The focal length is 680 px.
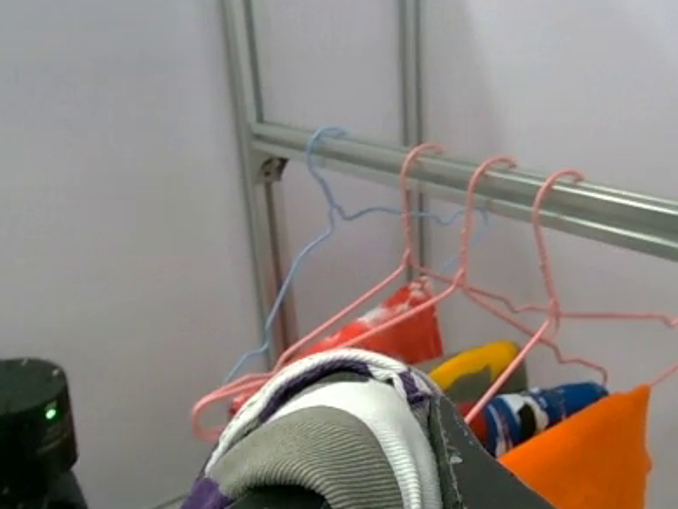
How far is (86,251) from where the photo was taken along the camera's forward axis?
0.856m

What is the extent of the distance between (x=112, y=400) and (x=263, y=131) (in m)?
0.412

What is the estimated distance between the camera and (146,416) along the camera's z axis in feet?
3.094

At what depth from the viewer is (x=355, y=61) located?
98.8 centimetres

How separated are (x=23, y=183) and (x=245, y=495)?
79.5 centimetres

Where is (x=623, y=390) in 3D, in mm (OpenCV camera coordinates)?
(371, 176, 846)

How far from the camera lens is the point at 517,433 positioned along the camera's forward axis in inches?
22.36

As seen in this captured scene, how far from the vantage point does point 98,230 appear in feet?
2.815

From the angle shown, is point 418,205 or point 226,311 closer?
point 226,311

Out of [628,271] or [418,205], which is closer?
[628,271]

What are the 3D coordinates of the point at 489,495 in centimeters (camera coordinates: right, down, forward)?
(2.0, 3.2, 8.6)

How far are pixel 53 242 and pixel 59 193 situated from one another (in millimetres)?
57

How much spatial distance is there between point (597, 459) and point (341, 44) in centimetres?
66.7

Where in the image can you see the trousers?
[360, 416]

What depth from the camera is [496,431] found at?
0.560 metres

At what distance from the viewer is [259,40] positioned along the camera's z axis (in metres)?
0.786

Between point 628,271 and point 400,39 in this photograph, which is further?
point 400,39

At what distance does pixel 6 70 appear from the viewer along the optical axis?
0.771 meters
